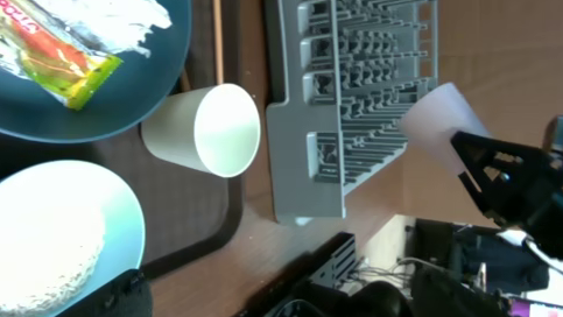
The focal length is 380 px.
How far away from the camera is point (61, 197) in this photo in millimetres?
272

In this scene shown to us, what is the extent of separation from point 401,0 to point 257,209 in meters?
0.537

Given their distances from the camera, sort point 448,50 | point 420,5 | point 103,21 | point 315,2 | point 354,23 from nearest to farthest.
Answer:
1. point 103,21
2. point 315,2
3. point 354,23
4. point 420,5
5. point 448,50

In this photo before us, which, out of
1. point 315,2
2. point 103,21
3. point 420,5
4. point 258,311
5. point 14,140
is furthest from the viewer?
point 420,5

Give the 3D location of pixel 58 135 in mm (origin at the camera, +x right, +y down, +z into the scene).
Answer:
(-139, -14, 234)

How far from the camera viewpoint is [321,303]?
0.505m

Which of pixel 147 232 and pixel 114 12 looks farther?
pixel 147 232

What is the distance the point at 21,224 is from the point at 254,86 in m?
0.286

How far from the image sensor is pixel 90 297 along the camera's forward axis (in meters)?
0.076

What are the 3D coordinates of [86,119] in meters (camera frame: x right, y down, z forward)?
(-0.136, -0.027, 0.263)

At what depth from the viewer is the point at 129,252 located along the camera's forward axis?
28.7 centimetres

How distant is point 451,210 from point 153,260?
78.2 centimetres

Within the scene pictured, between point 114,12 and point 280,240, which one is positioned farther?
point 280,240

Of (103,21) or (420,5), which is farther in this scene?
(420,5)

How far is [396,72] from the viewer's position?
0.828 meters

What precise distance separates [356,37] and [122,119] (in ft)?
1.562

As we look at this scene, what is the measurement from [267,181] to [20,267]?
0.959 feet

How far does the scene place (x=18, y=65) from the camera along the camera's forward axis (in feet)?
0.782

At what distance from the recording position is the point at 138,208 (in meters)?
0.280

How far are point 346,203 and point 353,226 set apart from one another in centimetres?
6.2

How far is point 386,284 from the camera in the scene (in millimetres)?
487

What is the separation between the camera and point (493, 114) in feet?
2.768

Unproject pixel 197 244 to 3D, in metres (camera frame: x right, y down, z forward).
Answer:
(-0.087, 0.089, 0.394)
